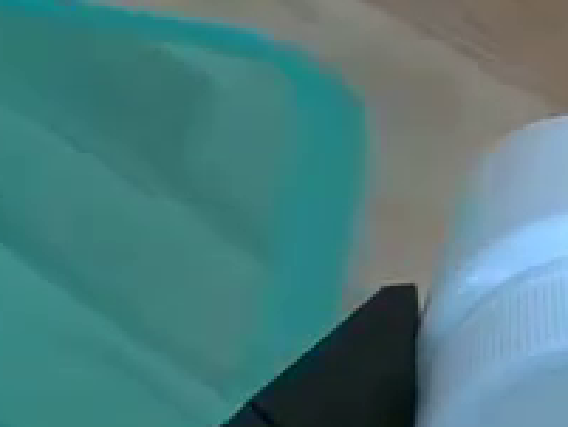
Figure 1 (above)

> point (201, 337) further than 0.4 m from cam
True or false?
False
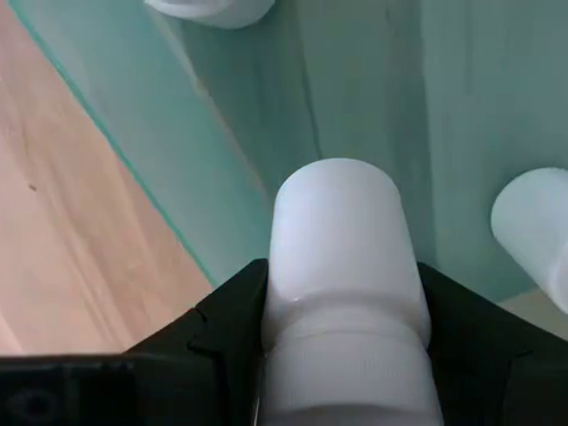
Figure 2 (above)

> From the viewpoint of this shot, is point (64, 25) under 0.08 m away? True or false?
False
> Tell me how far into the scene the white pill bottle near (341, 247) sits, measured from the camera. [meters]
0.082 m, roughly.
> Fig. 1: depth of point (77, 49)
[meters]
Looks like 0.321 m.
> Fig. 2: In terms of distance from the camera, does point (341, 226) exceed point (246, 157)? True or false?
False
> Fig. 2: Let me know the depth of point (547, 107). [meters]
0.144 m, roughly.
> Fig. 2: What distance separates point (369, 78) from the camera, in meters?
Close to 0.148 m.
